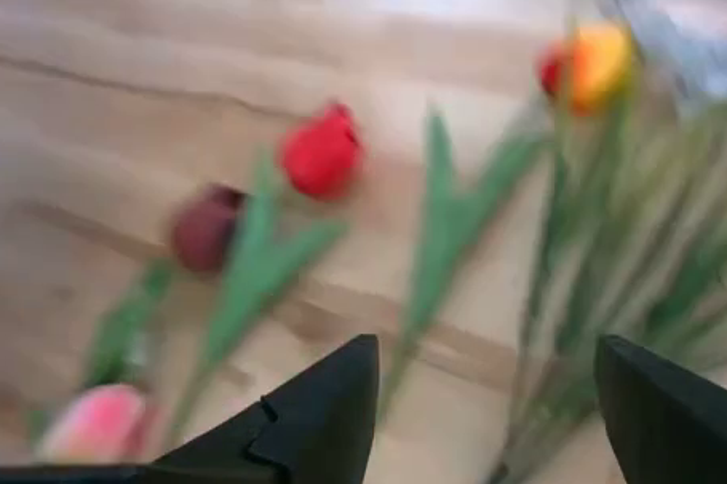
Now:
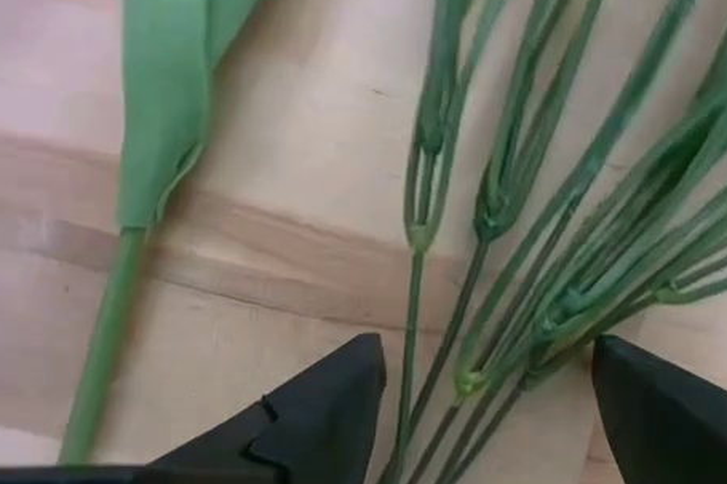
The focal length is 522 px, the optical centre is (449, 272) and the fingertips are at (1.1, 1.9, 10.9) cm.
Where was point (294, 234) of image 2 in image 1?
[472, 342]
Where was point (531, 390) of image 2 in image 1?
[583, 423]
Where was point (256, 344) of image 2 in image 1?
[449, 391]
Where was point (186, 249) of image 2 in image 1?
[424, 345]
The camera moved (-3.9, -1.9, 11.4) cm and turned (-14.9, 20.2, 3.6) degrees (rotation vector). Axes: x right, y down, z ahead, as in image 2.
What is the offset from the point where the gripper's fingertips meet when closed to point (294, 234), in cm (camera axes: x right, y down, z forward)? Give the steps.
Match in image 1: (472, 342)
Lens distortion: small
Corrected for the turn = (472, 342) rotated by (14.9, -20.2, -3.6) degrees = (282, 209)
Shift in y = 209 - 234 = -25 px
Pixels from centre = 209 - 272 = -63 px
Depth = (focal length * move down - pixels from centre * move ahead) / shift = (522 * (-1.9) - (-63) * 11.4) / (-25) = (-991.8 - (-718.2)) / (-25) = -273.6 / (-25) = 10.9 cm
Right of the camera = (x - centre x) * depth / focal length = (294 - 449) * 10.9 / 522 = -3.2 cm
Down from the camera = (y - centre y) * depth / focal length = (234 - 272) * 10.9 / 522 = -0.8 cm
Offset = (right, down, depth) - fingertips = (-3.2, -0.8, 10.9) - (1.1, 1.9, 10.9) = (-4.3, -2.7, 0.0) cm
Would the fingertips close on that exact spot? no
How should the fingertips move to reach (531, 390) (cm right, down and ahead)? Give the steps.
Match in image 1: (583, 423)
Lens distortion: small
Corrected for the turn = (583, 423) rotated by (14.9, -20.2, -3.6) degrees = (398, 277)
Shift in x = 398 - 531 = -133 px
Pixels from centre = 398 - 449 = -51 px
Depth = (focal length * move right - pixels from centre * move ahead) / shift = (522 * (-3.9) - (-51) * 11.4) / (-133) = (-2035.8 - (-581.4)) / (-133) = -1454.4 / (-133) = 10.9 cm
Right of the camera = (x - centre x) * depth / focal length = (531 - 449) * 10.9 / 522 = 1.7 cm
Down from the camera = (y - centre y) * depth / focal length = (390 - 272) * 10.9 / 522 = 2.5 cm
Offset = (right, down, depth) - fingertips = (1.7, 2.5, 10.9) - (1.1, 1.9, 10.9) = (0.6, 0.6, 0.0) cm
Would the fingertips close on that exact spot? yes
